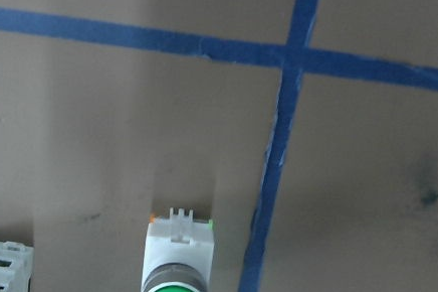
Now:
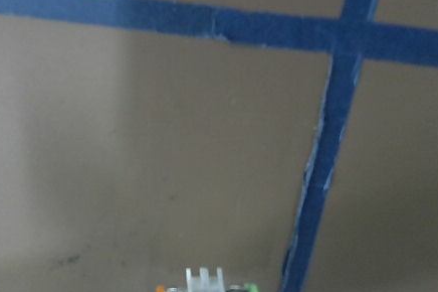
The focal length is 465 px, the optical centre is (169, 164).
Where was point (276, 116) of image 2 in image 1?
[244, 112]
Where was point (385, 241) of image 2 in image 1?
[324, 205]
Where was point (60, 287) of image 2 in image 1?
[84, 239]
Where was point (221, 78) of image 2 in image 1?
[205, 84]
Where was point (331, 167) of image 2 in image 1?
[283, 149]
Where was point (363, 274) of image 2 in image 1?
[308, 231]
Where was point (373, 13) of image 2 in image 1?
[308, 42]
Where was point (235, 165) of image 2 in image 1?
[215, 147]
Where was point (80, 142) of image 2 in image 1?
[104, 128]
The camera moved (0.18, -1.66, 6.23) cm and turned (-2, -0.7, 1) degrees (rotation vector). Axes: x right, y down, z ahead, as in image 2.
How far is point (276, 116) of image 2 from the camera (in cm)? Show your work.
Same point in image 1: (244, 112)
Lens distortion: small
With the camera's turn undone = (244, 112) rotated by (2, 0.7, -1) degrees = (249, 94)
Disparity in x = 249 - 276 = -27 px
Pixels from centre = 249 - 169 = 80 px
Depth = (focal length × move right - pixels from centre × move ahead) / disparity = (465 × 0.18 - 80 × 6.23) / (-27) = (83.7 - 498.4) / (-27) = -414.7 / (-27) = 15.4 cm
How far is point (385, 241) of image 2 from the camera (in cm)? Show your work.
Same point in image 1: (324, 205)
Lens distortion: small
With the camera's turn undone = (324, 205) rotated by (2, 0.7, -1) degrees = (331, 186)
Disparity in y = 186 - 241 = -55 px
Pixels from centre = 186 - 164 = 22 px
Depth = (focal length × move down - pixels from centre × move ahead) / disparity = (465 × (-1.66) - 22 × 6.23) / (-55) = (-771.9 - 137.06) / (-55) = -908.96 / (-55) = 16.5 cm
